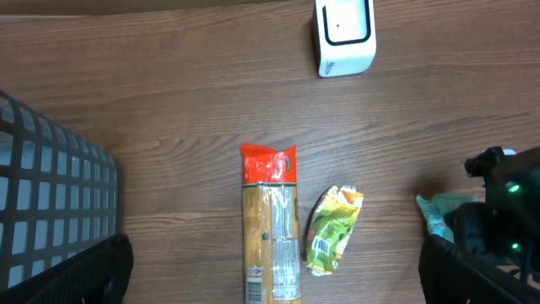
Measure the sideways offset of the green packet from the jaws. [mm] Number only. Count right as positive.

96

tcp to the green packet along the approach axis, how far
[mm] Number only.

253

